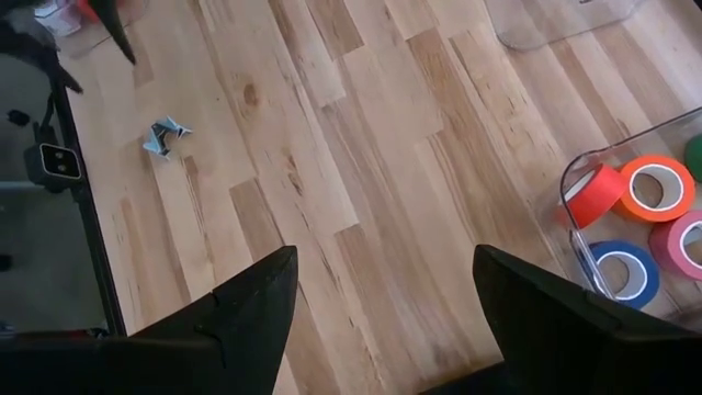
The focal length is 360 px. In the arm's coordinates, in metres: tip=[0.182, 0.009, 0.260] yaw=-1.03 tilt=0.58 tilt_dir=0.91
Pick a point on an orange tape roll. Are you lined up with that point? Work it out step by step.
Orange tape roll: pixel (659, 166)
Spot straight below the gripper: (428, 261)
Gap right in the picture ~ 0.211 m
Gap up in the picture ~ 0.085 m
Picture right, in the arm's axes = (cos(yaw), sin(yaw)) = (cos(-1.03), sin(-1.03)) = (0.515, -0.857)
Picture up, in the arm's axes = (-sin(yaw), cos(yaw)) = (0.857, 0.515)
Move = gap right * picture right + gap up * picture up = 0.211 * (0.515, -0.857) + 0.085 * (0.857, 0.515) = (0.182, -0.137) m
Goal = tip + move = (0.182, 0.009) + (0.182, -0.137) = (0.364, -0.128) m
Length of the move = sqrt(0.182**2 + (-0.137)**2) = 0.228 m
Lined up (within 0.02 m)? 0.228 >= 0.02, so no
